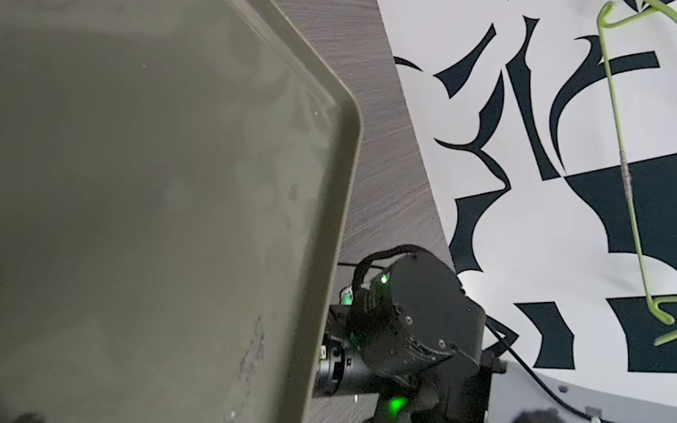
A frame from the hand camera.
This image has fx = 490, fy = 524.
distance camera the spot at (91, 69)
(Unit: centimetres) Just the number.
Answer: 11.5
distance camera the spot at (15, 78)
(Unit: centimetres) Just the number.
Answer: 10.0
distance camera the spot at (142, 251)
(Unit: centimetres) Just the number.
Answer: 12.1
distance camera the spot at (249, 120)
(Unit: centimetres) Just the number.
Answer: 15.9
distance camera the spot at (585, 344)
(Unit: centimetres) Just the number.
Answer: 77.6
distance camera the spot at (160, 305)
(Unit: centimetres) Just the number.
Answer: 12.3
